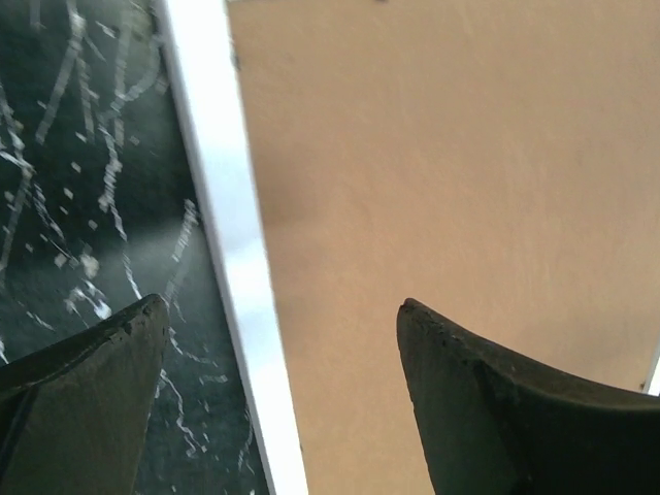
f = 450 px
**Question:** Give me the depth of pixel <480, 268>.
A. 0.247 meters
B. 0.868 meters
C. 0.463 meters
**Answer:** A

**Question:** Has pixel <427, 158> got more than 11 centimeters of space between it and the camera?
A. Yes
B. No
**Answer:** A

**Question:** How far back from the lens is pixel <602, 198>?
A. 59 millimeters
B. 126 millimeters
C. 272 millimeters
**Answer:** C

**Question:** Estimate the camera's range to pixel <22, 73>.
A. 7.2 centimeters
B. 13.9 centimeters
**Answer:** B

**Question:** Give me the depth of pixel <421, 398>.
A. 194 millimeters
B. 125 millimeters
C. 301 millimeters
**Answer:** B

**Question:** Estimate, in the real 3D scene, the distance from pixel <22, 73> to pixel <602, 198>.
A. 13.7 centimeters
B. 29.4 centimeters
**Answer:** B

